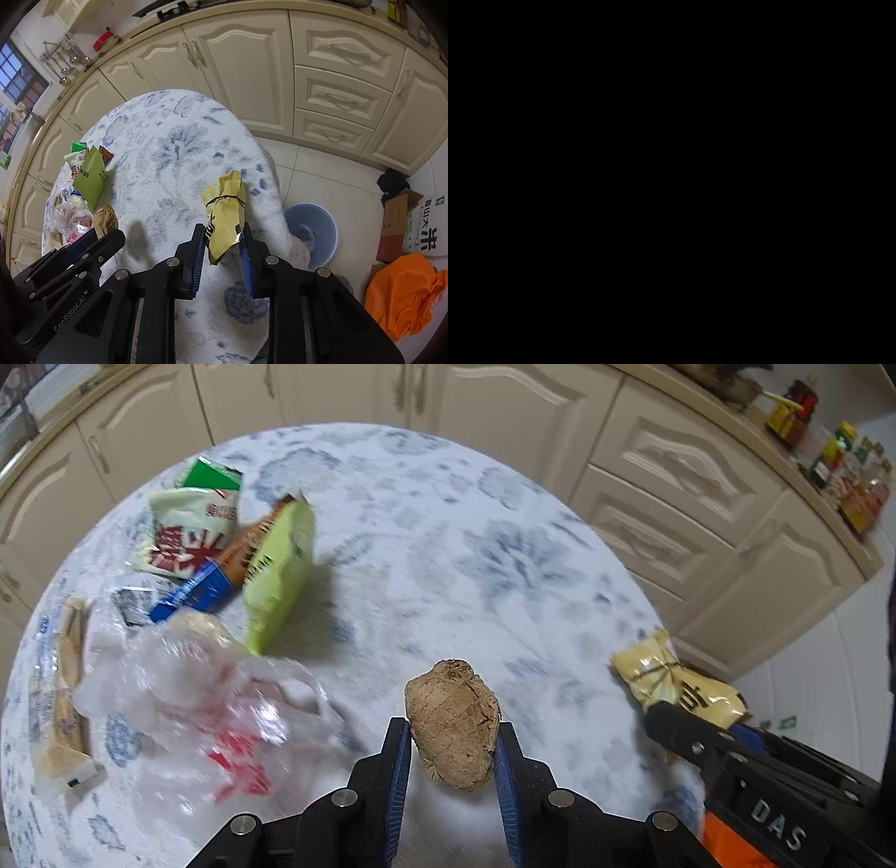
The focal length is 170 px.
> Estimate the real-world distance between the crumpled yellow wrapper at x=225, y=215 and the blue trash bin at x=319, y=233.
about 69.0 cm
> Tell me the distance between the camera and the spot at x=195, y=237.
about 10.0 cm
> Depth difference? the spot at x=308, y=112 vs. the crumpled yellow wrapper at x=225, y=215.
about 54.2 cm
